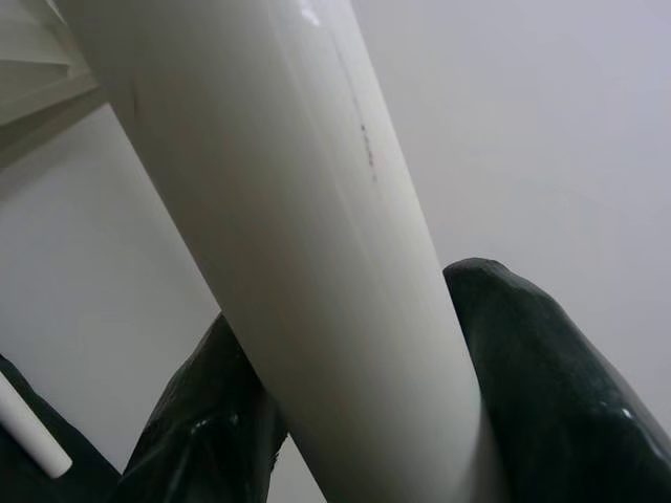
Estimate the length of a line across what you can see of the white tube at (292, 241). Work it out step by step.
True span ≈ 3.3 cm
Opposite edges: (210, 286), (410, 179)
Span in pixels = √((410 - 210)² + (286 - 179)²) = 227 px
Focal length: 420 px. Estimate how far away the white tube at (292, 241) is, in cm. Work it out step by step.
Depth = focal length × true span / span in pixels = 420 × 3.3 / 227 = 6.1 cm
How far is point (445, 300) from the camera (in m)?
0.064
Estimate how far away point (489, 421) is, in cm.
6.5
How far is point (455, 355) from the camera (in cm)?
6.3
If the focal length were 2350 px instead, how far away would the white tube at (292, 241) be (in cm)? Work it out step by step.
Depth = focal length × true span / span in pixels = 2350 × 3.3 / 227 = 34.2 cm
